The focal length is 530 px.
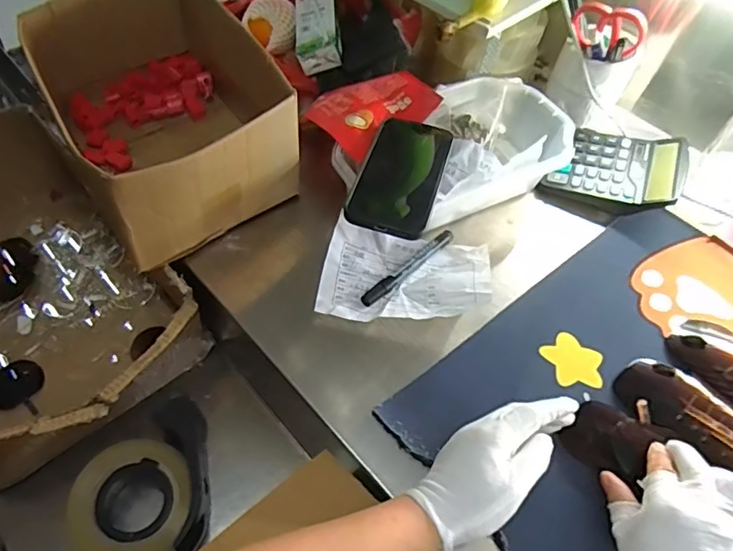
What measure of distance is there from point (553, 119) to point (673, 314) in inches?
9.98

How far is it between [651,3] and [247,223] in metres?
0.59

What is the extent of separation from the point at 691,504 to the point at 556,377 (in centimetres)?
15.1

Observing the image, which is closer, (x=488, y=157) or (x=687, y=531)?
(x=687, y=531)

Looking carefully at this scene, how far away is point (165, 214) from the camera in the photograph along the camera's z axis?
0.49 meters

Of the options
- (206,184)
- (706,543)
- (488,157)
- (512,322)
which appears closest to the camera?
(706,543)

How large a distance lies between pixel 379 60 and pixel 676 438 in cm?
52.9

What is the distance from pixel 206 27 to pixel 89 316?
0.40 m

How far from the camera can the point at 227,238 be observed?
581mm

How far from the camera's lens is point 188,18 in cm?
69.4

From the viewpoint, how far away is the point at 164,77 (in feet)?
2.32

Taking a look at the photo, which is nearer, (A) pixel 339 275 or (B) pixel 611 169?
(A) pixel 339 275

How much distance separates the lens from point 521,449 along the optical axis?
40.8 cm

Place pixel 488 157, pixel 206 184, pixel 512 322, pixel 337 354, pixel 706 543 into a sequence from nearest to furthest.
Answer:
pixel 706 543, pixel 206 184, pixel 512 322, pixel 488 157, pixel 337 354

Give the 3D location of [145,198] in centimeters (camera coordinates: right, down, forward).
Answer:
(-19.8, -6.8, 45.7)

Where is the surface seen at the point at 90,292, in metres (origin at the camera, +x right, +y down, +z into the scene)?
(-0.375, 0.023, 0.678)

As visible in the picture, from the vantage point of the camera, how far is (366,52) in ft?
2.34

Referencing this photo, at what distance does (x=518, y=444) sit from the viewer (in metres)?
0.41

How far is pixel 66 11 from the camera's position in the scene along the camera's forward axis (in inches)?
23.64

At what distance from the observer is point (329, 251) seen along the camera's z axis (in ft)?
1.82

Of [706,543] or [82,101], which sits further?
[82,101]

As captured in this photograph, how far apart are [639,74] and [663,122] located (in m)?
0.07

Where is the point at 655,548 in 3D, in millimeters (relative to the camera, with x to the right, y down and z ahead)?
(193, 185, 375)
